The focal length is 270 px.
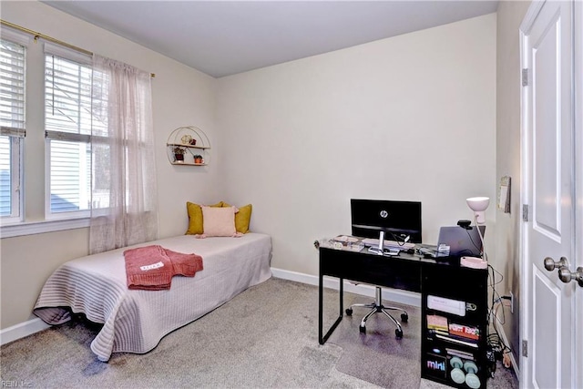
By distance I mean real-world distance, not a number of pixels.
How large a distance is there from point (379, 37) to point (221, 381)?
3287 millimetres

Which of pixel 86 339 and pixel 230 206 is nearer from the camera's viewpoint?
pixel 86 339

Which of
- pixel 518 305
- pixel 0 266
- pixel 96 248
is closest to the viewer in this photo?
pixel 518 305

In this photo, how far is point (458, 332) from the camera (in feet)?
5.44

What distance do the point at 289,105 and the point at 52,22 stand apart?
2.31m

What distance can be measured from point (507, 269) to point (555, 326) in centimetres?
95

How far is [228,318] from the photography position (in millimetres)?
2484

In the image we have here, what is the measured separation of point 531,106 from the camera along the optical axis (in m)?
1.45

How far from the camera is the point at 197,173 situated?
3.69 m

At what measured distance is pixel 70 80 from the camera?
8.05 ft

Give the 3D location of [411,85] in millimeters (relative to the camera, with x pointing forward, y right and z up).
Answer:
(2682, 1192, 1088)

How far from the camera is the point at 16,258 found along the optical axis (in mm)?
2135

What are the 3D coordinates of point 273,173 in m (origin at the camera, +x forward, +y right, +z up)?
(3.50, -0.23, 0.27)

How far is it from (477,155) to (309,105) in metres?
1.82

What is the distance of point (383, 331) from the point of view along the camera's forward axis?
228 centimetres

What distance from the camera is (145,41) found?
291 cm

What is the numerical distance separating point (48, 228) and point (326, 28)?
10.1 ft

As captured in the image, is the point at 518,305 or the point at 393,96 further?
the point at 393,96

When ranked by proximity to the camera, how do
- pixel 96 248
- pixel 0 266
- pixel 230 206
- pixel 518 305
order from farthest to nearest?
1. pixel 230 206
2. pixel 96 248
3. pixel 0 266
4. pixel 518 305

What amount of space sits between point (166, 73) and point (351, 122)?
7.53 feet

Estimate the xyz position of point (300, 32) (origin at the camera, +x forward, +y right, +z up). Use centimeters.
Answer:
(270, 9, 162)

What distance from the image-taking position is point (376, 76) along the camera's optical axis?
285 cm

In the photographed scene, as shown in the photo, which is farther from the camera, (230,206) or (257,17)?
(230,206)
